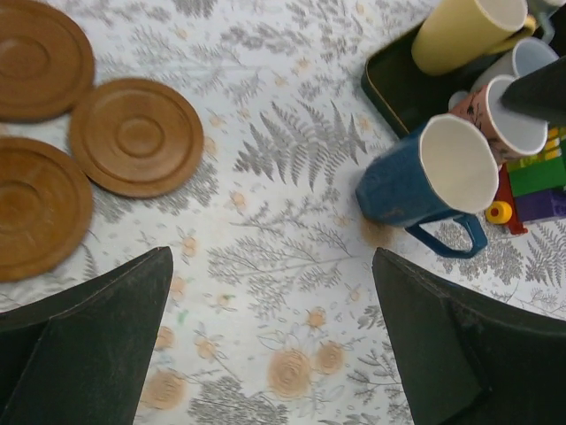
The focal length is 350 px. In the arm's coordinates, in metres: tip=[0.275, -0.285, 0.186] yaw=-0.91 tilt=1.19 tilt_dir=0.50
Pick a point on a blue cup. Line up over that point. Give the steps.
Blue cup: pixel (440, 158)
Spot straight below the gripper: (200, 286)
Gap right in the image ≈ 0.181 m
Gap up in the image ≈ 0.107 m
Image right, in the arm's axes = (cos(yaw), sin(yaw)) = (cos(-0.91), sin(-0.91)) = (0.614, -0.790)
Image up, in the arm's axes = (-sin(yaw), cos(yaw)) = (0.790, 0.614)
Move = gap right * image right + gap up * image up = 0.181 * (0.614, -0.790) + 0.107 * (0.790, 0.614) = (0.196, -0.077) m
New position = tip + move = (0.275, -0.285) + (0.196, -0.077) = (0.471, -0.362) m
Distance to move = sqrt(0.196^2 + (-0.077)^2) = 0.211 m
Lined up to begin with (within 0.02 m)? 0.211 >= 0.02, so no
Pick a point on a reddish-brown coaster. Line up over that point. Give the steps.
Reddish-brown coaster: pixel (136, 136)
Spot straight below the gripper: (200, 286)
Gap right in the image ≈ -0.065 m
Gap up in the image ≈ 0.123 m
Image right, in the arm's axes = (cos(yaw), sin(yaw)) = (cos(-0.91), sin(-0.91)) = (0.614, -0.790)
Image up, in the arm's axes = (-sin(yaw), cos(yaw)) = (0.790, 0.614)
Move = gap right * image right + gap up * image up = -0.065 * (0.614, -0.790) + 0.123 * (0.790, 0.614) = (0.057, 0.127) m
New position = tip + move = (0.275, -0.285) + (0.057, 0.127) = (0.332, -0.158) m
Distance to move = sqrt(0.057^2 + 0.127^2) = 0.139 m
Lined up to begin with (within 0.02 m)? 0.139 >= 0.02, so no
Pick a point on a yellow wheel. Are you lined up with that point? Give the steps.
Yellow wheel: pixel (500, 212)
Spot straight below the gripper: (200, 286)
Gap right in the image ≈ 0.344 m
Gap up in the image ≈ 0.096 m
Image right, in the arm's axes = (cos(yaw), sin(yaw)) = (cos(-0.91), sin(-0.91)) = (0.614, -0.790)
Image up, in the arm's axes = (-sin(yaw), cos(yaw)) = (0.790, 0.614)
Move = gap right * image right + gap up * image up = 0.344 * (0.614, -0.790) + 0.096 * (0.790, 0.614) = (0.287, -0.213) m
New position = tip + move = (0.275, -0.285) + (0.287, -0.213) = (0.562, -0.498) m
Distance to move = sqrt(0.287^2 + (-0.213)^2) = 0.357 m
Lined up (within 0.02 m)? 0.357 >= 0.02, so no
